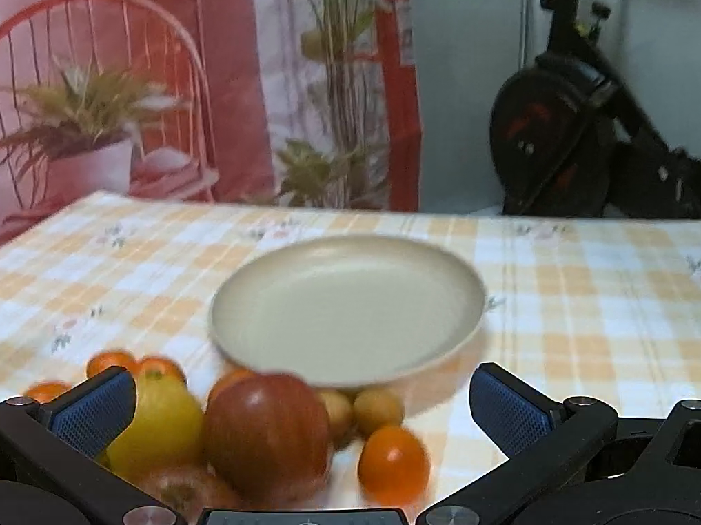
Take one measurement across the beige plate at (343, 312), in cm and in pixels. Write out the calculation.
Actual size ≈ 19.4 cm
Opposite edges: (210, 328), (485, 295)
Apparent size = sqrt((485 - 210)^2 + (328 - 295)^2) = 277 px
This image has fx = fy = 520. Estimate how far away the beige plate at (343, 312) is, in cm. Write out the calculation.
Distance from the camera = focal length * actual size / apparent size = 520 * 19.4 / 277 = 36.4 cm
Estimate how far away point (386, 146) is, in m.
1.091
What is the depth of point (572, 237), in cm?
45.8
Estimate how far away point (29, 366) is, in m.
0.357
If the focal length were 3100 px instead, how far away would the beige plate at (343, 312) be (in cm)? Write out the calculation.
Distance from the camera = focal length * actual size / apparent size = 3100 * 19.4 / 277 = 217.1 cm
